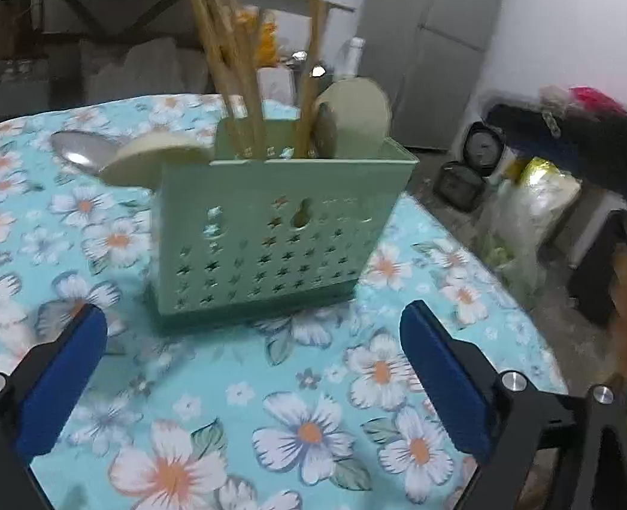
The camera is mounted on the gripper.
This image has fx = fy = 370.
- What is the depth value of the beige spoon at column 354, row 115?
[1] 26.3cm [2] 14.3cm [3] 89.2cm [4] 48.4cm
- [1] 26.3cm
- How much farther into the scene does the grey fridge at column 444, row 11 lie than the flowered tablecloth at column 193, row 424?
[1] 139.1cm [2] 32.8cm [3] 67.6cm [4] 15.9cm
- [1] 139.1cm
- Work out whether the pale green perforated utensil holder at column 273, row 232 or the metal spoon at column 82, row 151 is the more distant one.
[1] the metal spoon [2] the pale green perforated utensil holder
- [2] the pale green perforated utensil holder
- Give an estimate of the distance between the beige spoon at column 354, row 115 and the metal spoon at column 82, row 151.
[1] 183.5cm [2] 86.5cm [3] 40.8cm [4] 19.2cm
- [4] 19.2cm
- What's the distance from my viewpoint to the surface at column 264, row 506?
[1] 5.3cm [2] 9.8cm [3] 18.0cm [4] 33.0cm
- [3] 18.0cm
